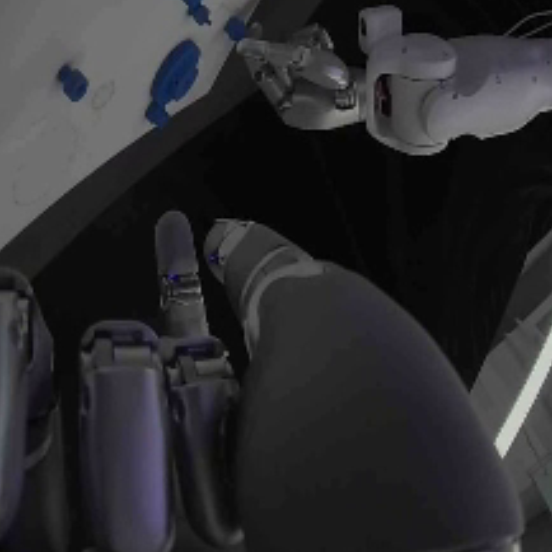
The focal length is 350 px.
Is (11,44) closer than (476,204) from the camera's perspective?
Yes

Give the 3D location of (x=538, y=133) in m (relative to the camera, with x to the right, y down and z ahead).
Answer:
(0.983, -0.440, 1.043)

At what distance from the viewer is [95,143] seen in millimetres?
271

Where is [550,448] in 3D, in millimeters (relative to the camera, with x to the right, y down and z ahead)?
(1631, 777, 1546)

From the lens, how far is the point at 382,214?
890 millimetres

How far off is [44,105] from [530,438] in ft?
7.904

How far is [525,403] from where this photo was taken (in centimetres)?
129.8

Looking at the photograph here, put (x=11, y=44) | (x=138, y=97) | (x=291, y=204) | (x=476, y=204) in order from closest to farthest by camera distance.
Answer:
(x=11, y=44), (x=138, y=97), (x=291, y=204), (x=476, y=204)

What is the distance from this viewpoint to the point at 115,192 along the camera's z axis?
415mm

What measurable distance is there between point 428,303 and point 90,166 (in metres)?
0.947

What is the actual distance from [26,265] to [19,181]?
0.133m

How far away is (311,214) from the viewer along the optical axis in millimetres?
821

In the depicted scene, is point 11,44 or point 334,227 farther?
point 334,227

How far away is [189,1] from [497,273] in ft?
4.178

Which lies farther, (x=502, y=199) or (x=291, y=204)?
(x=502, y=199)

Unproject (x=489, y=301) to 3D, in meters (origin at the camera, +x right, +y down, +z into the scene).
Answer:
(0.769, 0.063, 1.102)

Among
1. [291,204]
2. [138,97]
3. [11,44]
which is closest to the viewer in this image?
[11,44]

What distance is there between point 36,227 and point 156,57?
0.543ft

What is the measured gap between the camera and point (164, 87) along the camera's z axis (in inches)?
11.76

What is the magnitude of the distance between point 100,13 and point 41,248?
23.6 centimetres

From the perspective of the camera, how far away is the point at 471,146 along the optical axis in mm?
980

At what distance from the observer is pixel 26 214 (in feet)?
0.751

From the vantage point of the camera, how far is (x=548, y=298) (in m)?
2.119
